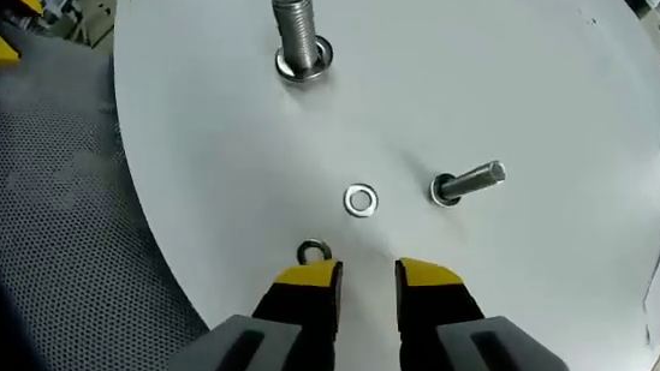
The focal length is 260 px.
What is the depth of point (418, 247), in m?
0.135
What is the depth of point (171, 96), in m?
0.150
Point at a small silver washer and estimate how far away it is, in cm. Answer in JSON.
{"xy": [358, 187], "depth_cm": 14.2}
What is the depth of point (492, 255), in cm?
13.6
